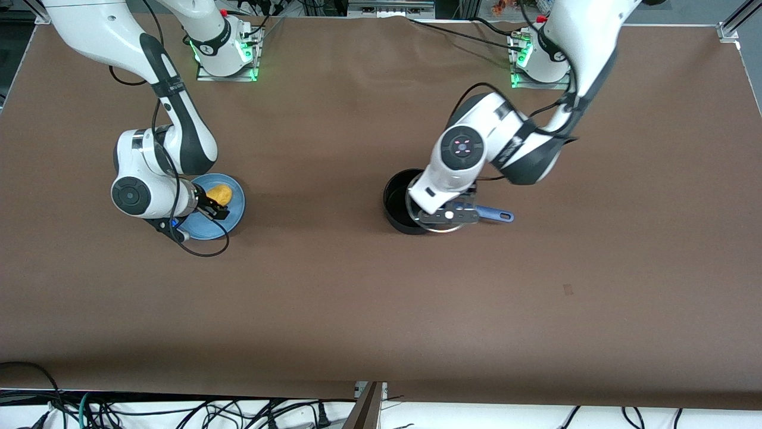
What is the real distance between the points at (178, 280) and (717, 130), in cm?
165.5
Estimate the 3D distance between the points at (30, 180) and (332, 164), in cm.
89.5
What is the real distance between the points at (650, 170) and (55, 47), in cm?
193.4
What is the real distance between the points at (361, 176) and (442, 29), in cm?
60.0
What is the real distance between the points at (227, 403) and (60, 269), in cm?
59.6
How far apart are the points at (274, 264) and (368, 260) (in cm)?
25.8
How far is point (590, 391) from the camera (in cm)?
96.2
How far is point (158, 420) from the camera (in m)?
0.95
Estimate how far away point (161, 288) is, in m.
1.04
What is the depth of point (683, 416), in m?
0.95
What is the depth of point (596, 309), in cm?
102.7
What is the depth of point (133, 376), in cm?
96.9
